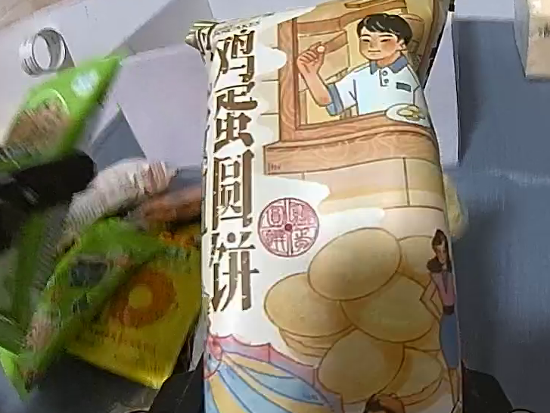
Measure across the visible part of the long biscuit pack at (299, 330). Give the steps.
Actual size ≈ 4.5 cm
Endpoints: (209, 335), (455, 324)
Apparent size = √((455 - 209)² + (335 - 324)²) = 246 px
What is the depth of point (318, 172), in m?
0.09
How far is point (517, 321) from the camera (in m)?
0.25
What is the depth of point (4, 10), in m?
0.80
